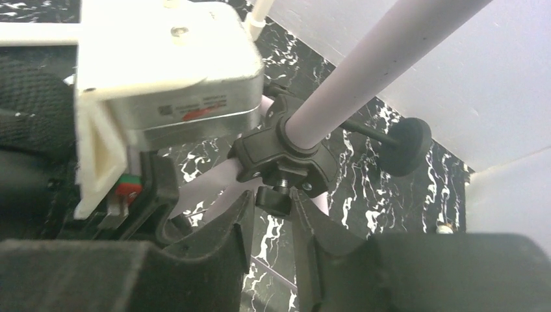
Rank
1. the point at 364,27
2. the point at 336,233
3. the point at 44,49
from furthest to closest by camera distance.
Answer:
the point at 364,27
the point at 44,49
the point at 336,233

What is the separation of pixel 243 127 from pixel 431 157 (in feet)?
2.136

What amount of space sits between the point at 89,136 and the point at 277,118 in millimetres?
98

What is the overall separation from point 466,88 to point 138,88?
2.125 ft

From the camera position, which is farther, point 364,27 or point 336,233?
point 364,27

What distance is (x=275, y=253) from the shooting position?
378mm

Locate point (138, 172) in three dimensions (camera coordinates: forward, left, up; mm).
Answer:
(102, 50, -5)

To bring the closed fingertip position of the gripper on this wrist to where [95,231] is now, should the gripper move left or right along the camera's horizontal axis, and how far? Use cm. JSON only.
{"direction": "left", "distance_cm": 5.4}

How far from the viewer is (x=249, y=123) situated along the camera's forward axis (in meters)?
0.089

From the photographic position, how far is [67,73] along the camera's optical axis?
1.148ft

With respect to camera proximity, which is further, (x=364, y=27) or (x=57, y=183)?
(x=364, y=27)

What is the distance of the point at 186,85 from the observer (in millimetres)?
68

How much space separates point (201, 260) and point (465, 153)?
773 mm

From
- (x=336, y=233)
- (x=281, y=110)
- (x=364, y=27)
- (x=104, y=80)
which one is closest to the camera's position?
(x=104, y=80)

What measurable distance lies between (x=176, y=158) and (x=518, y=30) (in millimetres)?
571

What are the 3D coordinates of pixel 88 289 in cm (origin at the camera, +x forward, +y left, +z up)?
(3.0, 2.0, -1.4)

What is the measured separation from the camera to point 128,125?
0.070 meters

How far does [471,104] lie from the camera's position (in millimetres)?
571

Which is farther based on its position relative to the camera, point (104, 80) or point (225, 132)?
point (225, 132)

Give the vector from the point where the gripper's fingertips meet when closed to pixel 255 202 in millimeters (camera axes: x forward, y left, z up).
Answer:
(-10, 2, -4)

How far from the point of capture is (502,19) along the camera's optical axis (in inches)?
17.66

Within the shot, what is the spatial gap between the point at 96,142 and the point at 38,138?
4.3cm

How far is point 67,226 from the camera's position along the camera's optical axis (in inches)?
3.56

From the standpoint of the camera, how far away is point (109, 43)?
66mm

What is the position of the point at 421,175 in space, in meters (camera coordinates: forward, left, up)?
(0.586, -0.304, -0.035)

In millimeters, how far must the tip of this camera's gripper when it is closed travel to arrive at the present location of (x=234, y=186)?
25

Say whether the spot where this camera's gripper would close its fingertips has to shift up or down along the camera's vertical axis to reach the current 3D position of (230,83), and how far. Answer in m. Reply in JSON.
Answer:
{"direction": "up", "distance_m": 0.037}
